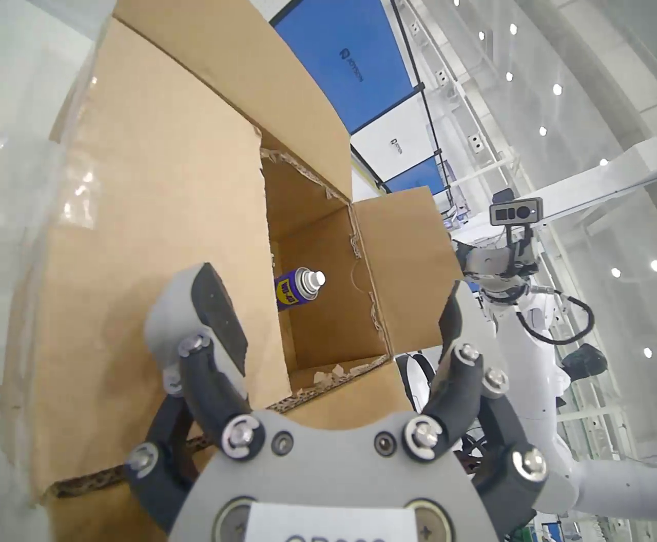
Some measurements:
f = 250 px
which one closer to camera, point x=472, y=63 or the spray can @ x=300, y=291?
The spray can @ x=300, y=291.
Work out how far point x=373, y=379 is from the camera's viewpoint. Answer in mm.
253mm.
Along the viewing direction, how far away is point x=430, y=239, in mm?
342mm.
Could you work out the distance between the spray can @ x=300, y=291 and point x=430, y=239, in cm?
19.4cm.
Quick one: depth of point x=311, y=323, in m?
0.374m.
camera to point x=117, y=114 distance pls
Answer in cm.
11.4cm.
